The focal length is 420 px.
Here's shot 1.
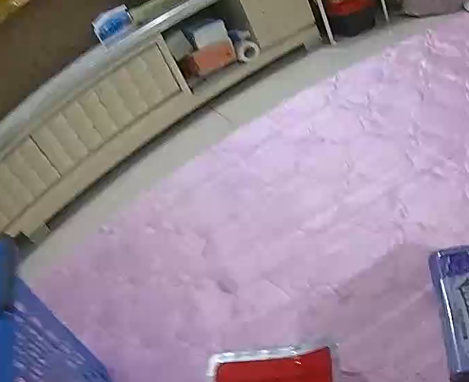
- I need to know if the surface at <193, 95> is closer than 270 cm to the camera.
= yes
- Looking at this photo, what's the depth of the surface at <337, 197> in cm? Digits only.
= 31.2
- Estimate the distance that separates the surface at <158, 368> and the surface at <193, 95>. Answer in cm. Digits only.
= 133.7
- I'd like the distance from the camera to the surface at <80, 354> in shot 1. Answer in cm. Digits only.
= 25.0
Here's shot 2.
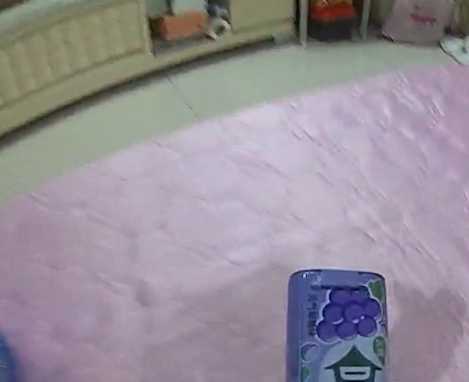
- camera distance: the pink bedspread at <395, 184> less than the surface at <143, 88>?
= yes
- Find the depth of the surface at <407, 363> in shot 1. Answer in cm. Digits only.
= 19.4
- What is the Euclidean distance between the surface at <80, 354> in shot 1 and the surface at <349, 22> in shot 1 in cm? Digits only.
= 158.9
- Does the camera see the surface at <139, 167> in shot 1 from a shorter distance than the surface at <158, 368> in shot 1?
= no
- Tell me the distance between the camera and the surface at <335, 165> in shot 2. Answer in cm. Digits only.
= 39.7
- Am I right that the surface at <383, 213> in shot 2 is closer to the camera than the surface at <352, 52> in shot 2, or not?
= yes
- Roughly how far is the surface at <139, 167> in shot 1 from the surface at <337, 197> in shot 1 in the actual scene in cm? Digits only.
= 121.9
